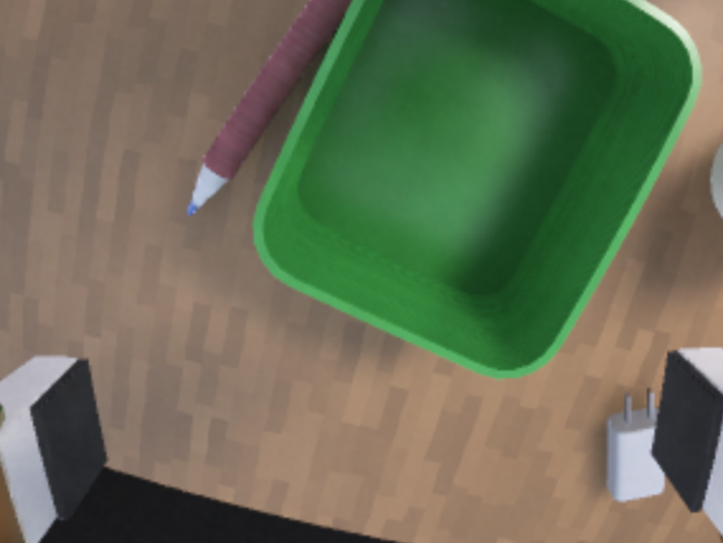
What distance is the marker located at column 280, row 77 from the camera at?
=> 10.6 inches
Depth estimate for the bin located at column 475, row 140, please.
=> 11.3 inches
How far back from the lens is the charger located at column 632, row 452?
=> 12.1 inches
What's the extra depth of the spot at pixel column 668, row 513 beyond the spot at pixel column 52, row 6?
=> 2.6 inches
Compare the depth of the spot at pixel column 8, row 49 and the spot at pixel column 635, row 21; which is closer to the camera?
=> the spot at pixel column 635, row 21
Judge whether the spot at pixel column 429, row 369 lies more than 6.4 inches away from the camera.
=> yes
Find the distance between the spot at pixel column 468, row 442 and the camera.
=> 13.2 inches
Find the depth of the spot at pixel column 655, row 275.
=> 11.9 inches
